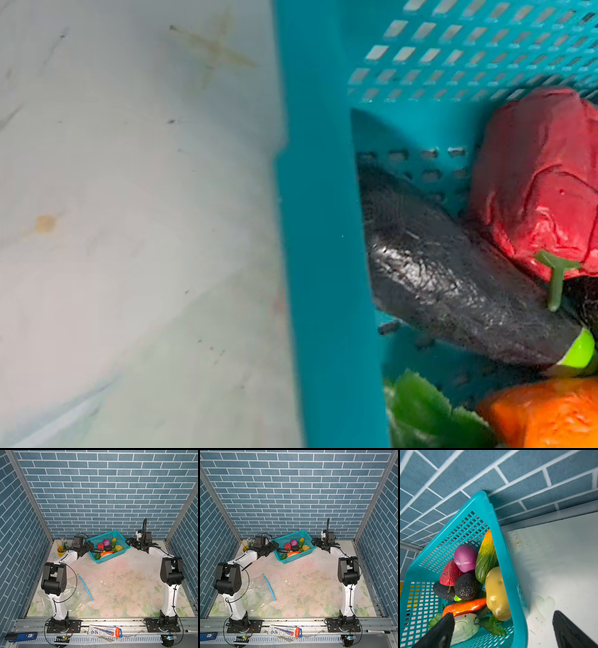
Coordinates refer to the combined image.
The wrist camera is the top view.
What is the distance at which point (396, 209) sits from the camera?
0.640 feet

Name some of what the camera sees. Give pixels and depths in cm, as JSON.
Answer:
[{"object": "teal perforated plastic basket", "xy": [320, 137], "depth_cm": 13.0}, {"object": "small toy vegetables", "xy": [553, 183], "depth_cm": 19.5}]

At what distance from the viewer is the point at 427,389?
9.10 inches

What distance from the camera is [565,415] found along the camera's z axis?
0.21m

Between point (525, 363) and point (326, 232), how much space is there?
0.423ft

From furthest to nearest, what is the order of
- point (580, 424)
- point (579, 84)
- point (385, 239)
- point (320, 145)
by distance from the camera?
point (579, 84) → point (580, 424) → point (385, 239) → point (320, 145)

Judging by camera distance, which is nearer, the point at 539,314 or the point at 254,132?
the point at 539,314

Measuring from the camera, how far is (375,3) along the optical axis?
167mm

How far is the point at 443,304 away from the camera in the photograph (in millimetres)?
197

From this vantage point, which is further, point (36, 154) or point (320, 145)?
point (36, 154)

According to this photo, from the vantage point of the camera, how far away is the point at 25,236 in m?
0.20

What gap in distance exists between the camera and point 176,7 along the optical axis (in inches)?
8.65

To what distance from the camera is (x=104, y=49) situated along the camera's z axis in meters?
0.21

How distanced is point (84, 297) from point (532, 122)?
15.9 centimetres

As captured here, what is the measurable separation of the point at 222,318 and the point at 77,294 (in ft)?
0.14

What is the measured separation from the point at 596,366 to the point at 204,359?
15.3cm

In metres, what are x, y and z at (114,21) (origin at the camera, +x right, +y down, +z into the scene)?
(-0.058, -0.064, 0.213)

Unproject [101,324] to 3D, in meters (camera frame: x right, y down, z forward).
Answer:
(-0.056, 0.027, 0.205)
